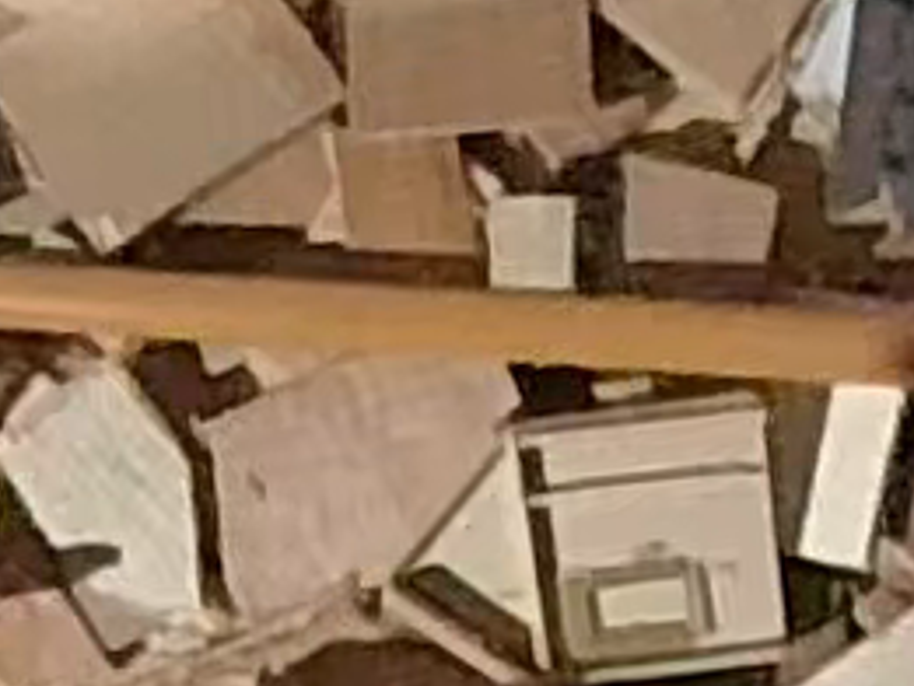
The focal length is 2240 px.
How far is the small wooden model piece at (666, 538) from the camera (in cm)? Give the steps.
Edge pixels: (636, 403), (665, 676)
Real size ~ 7.1 cm
Size in pixels = sqrt((665 - 636)**2 + (676 - 403)**2) = 275 px
Depth = focal length * real size / size in pixels = 2240 * 7.1 / 275 = 57.8 cm
